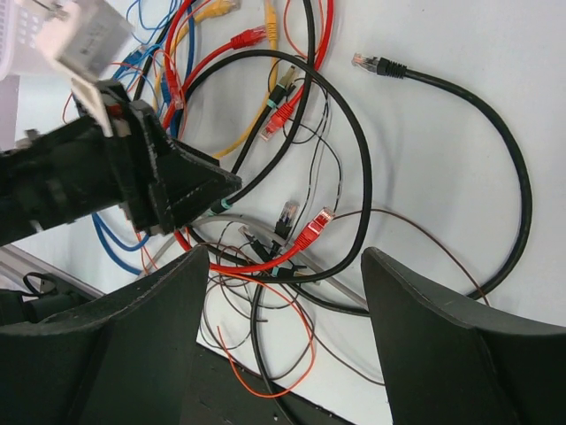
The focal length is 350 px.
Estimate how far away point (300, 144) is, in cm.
32.8
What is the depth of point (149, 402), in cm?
8.8
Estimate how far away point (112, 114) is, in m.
0.214
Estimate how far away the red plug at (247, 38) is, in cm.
36.0
